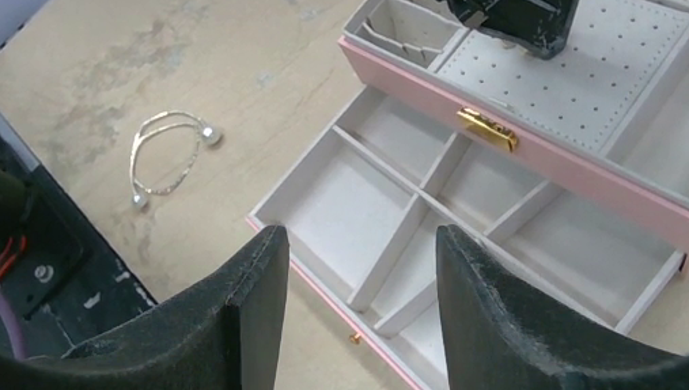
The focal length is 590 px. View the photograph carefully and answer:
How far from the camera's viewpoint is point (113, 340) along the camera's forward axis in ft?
0.262

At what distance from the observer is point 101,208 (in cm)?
49.2

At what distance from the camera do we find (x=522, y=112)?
0.300 metres

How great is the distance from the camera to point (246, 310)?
0.325 feet

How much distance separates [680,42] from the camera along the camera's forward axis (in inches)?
11.05

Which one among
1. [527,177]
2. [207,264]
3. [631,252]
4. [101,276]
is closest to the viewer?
[631,252]

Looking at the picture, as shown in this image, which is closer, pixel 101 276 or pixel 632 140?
pixel 632 140

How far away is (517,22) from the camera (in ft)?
0.888

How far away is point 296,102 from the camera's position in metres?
0.461

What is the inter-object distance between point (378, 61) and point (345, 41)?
3.0 centimetres

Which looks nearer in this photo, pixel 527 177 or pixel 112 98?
pixel 527 177

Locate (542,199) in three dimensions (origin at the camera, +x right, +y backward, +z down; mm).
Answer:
(112, -330, 2)

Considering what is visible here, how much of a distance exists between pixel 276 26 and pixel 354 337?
0.282 m

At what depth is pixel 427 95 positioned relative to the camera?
0.334 meters

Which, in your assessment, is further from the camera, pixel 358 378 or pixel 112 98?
pixel 112 98

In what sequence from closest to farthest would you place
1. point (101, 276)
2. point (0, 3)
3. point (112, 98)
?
point (101, 276) < point (112, 98) < point (0, 3)

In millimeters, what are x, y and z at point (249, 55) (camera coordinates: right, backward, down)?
(-81, -504, -120)

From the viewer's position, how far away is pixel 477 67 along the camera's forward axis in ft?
1.055

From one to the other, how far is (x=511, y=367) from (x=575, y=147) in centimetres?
22.3

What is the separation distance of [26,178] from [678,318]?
0.515 metres

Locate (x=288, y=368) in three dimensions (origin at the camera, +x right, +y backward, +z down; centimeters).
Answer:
(-3.4, -37.2, 10.8)

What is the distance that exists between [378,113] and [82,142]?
28.9cm

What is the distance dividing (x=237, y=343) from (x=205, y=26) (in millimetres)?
497
